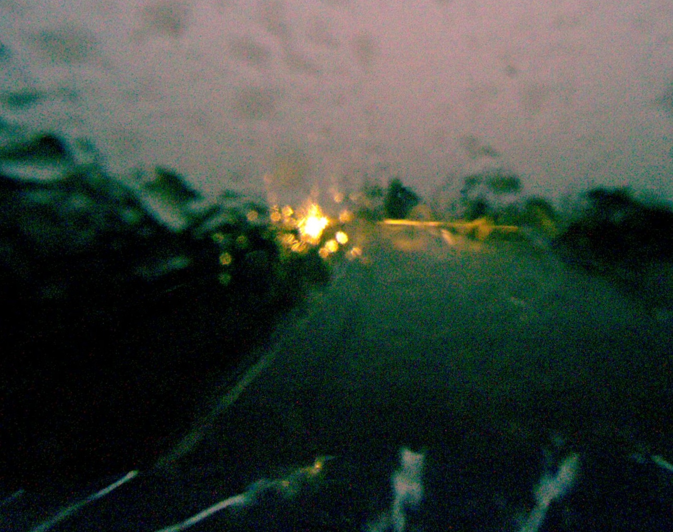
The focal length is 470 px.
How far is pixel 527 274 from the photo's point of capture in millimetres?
11190

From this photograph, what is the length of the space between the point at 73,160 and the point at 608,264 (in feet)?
162

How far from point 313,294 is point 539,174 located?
26.3ft

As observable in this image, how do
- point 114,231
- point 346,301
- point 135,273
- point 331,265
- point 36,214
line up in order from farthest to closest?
point 331,265 → point 346,301 → point 135,273 → point 114,231 → point 36,214

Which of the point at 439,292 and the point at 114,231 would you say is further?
the point at 439,292

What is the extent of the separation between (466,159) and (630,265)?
10.4 meters

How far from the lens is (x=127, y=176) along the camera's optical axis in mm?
44401

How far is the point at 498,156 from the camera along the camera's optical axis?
8.77 feet

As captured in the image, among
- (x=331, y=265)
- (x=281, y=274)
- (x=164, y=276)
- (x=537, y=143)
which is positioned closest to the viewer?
(x=537, y=143)

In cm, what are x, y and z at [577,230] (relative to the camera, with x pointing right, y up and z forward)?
(954, 133, 1738)

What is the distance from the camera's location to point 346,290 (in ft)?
34.8

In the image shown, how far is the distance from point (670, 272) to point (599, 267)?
1.92 meters

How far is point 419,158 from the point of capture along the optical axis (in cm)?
278

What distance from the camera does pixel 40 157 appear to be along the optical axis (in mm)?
48755

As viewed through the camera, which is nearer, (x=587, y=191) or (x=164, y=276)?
(x=164, y=276)

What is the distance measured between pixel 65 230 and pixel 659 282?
10.2 meters

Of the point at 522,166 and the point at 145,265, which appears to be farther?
the point at 145,265

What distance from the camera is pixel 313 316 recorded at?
27.0 feet

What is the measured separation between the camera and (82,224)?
6.59 metres

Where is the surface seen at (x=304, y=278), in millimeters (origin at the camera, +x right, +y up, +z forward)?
(-695, -293, 12447)

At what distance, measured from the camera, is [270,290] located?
10.6m

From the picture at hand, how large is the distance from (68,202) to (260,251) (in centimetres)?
749

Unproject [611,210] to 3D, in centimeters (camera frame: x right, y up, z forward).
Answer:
(1510, 292, 2378)
